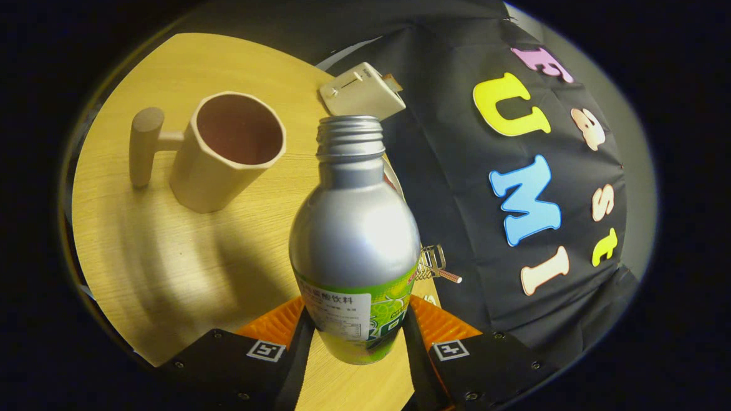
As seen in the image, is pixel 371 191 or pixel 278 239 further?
pixel 278 239

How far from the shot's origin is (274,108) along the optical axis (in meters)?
0.334

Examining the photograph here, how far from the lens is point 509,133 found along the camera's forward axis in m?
0.574

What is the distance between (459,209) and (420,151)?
0.285 m

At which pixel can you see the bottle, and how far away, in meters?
[357,233], 0.074 meters

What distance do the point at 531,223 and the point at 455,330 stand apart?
760mm

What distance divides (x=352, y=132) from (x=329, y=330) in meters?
0.117

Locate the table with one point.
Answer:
[143, 264]

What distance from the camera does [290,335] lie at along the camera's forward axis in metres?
0.081

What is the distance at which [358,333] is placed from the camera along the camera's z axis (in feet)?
0.300

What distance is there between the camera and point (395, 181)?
23.91 inches

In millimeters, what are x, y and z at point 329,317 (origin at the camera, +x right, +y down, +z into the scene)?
(-18, 65, 88)

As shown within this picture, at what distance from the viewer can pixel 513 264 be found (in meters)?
0.608

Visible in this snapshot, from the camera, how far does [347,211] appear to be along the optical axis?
2.99 inches

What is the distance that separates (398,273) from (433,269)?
0.381 metres

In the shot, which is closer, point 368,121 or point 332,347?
point 368,121

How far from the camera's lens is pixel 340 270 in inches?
2.87

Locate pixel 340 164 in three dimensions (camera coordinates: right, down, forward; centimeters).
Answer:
(-0.9, -1.8, 7.6)
